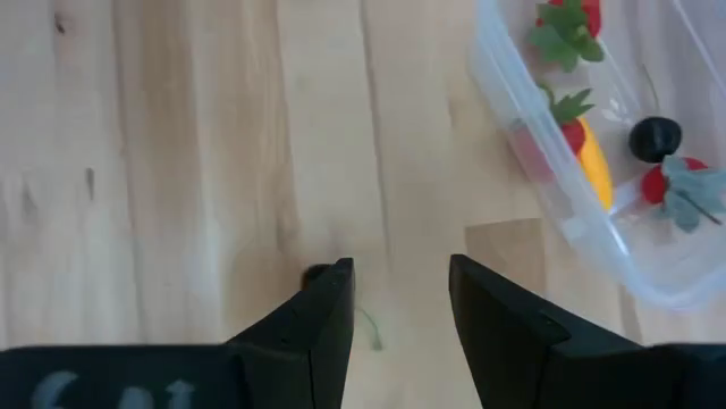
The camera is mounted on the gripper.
depth reading for pixel (205, 149) (cm) = 18.5
line length pixel (205, 149) to pixel (336, 31) (cm) = 9.4
pixel (347, 115)–pixel (261, 36) distance (cm) = 6.1
